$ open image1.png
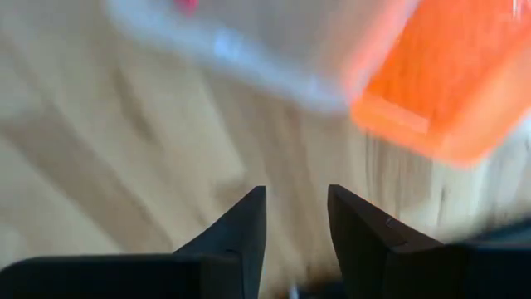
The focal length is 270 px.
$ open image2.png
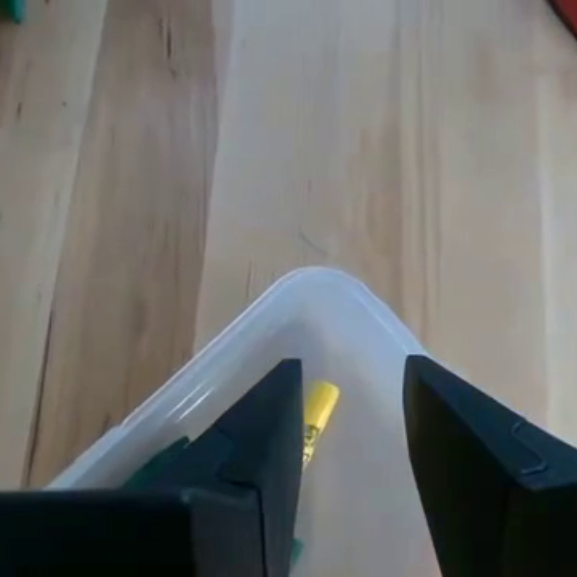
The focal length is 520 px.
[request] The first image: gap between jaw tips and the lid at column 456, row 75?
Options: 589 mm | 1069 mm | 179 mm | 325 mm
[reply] 179 mm
